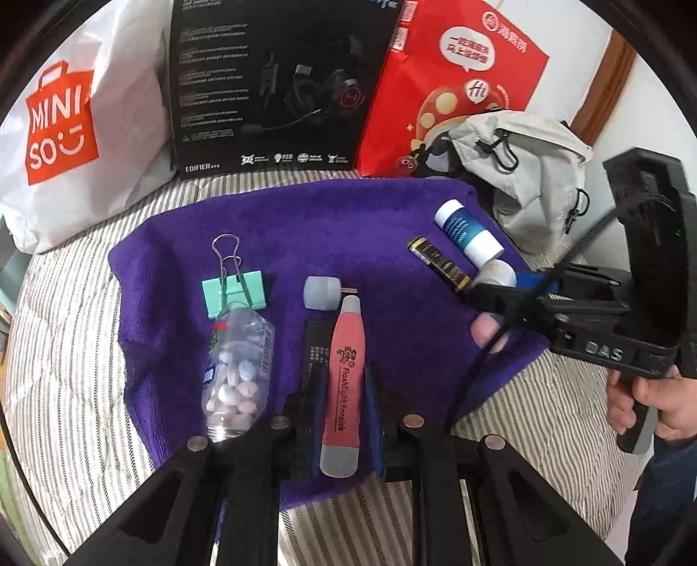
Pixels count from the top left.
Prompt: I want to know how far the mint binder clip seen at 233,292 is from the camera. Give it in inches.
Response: About 7 inches

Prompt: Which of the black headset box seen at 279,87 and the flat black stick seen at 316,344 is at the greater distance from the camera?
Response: The black headset box

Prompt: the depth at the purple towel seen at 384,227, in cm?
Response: About 25 centimetres

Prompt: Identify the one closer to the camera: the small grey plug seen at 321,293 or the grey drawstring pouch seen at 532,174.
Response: The small grey plug

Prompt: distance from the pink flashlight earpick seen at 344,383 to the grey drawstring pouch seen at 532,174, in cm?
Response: About 30 centimetres

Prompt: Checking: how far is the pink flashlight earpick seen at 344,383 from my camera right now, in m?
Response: About 0.11 metres

